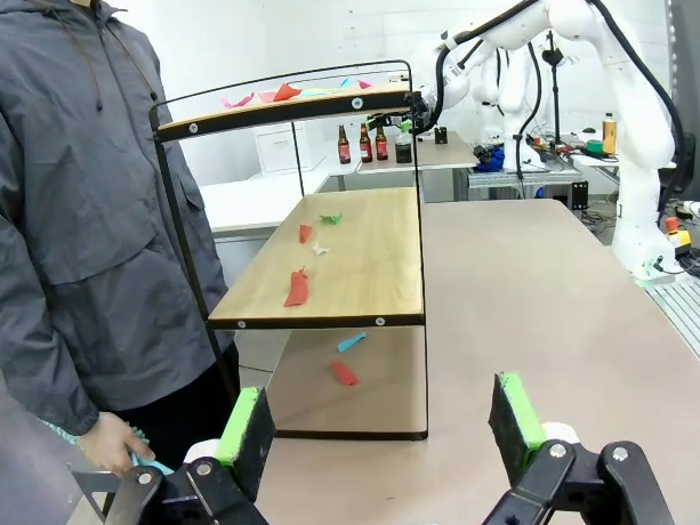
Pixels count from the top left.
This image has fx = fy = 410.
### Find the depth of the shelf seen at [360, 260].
I'd estimate 44.7 cm.

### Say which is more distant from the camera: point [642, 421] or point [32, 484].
I'd go with point [32, 484].

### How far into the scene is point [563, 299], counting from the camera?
The depth is 60.4 cm.

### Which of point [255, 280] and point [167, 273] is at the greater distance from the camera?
point [167, 273]

